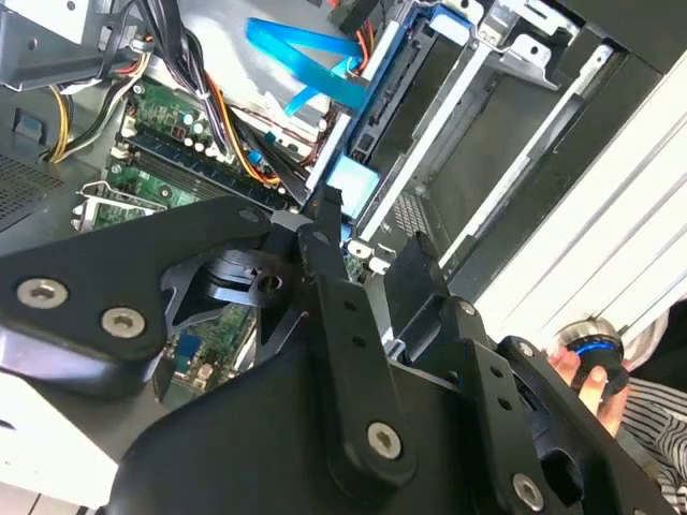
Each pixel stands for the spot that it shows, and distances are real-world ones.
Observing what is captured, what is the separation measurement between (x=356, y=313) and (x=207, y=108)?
23.3 centimetres

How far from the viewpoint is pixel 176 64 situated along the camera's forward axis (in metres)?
0.257

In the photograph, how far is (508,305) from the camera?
0.436 metres

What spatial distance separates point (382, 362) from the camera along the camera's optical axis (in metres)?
0.081

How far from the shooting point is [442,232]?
296 millimetres

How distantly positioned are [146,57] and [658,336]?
74.7 centimetres

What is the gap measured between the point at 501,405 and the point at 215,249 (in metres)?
0.070

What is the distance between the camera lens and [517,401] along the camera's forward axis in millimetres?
89

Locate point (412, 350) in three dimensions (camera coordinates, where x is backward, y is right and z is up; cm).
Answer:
(-13.1, 2.2, -3.0)

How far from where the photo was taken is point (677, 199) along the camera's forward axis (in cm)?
37.3

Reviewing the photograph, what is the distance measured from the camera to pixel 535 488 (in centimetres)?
7.0

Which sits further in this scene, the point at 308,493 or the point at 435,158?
the point at 435,158

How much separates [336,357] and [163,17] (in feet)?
0.703

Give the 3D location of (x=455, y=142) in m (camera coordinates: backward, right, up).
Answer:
(-0.348, 0.093, 0.092)

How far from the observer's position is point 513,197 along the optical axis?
19.6 centimetres

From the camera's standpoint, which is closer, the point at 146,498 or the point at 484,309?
the point at 146,498

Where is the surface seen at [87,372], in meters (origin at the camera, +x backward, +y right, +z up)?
(-0.063, -0.038, -0.018)

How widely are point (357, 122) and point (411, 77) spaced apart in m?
0.033

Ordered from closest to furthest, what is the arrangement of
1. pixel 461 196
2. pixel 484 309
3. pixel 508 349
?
pixel 508 349 < pixel 461 196 < pixel 484 309

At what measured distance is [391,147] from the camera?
0.207 metres

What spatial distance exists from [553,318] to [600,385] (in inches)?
2.98

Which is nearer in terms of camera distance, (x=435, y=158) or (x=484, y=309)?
(x=435, y=158)

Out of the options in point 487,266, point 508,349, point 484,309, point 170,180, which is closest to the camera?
point 508,349
